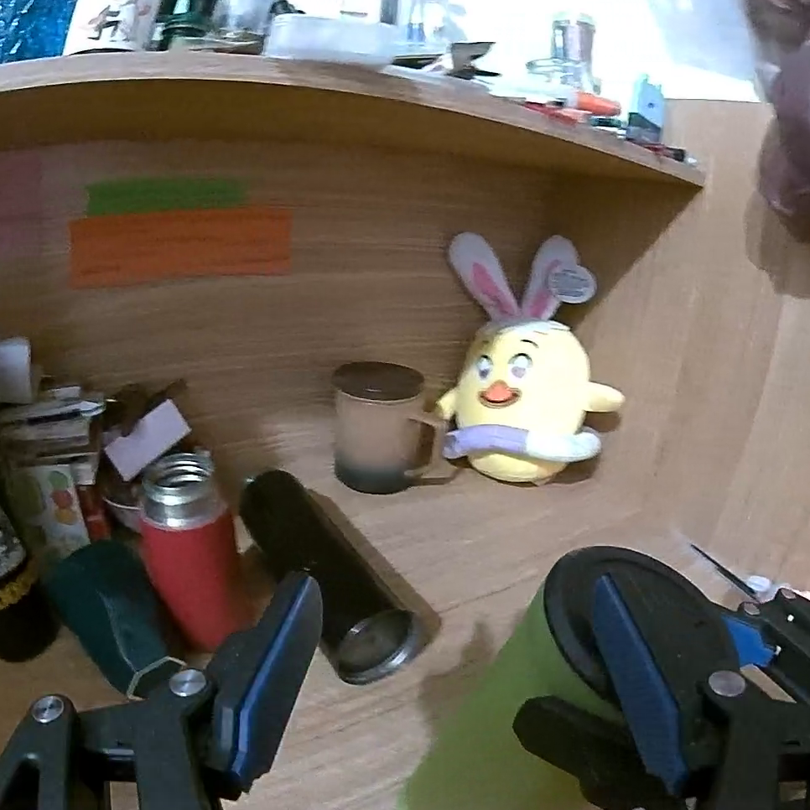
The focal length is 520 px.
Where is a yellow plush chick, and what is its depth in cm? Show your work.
Position in the image: (525, 390)
Edge pixels: (492, 477), (569, 329)
Size in the image = sqrt((569 - 492)**2 + (477 - 329)**2) = 167 px
Physical size ~ 17.9 cm
Distance from the camera = focal length * physical size / size in the image = 520 * 17.9 / 167 = 55.7 cm
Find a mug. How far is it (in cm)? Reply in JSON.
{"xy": [381, 409], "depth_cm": 47.5}
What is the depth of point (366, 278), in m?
0.504
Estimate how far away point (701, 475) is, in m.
0.483
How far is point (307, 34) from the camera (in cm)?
17.6
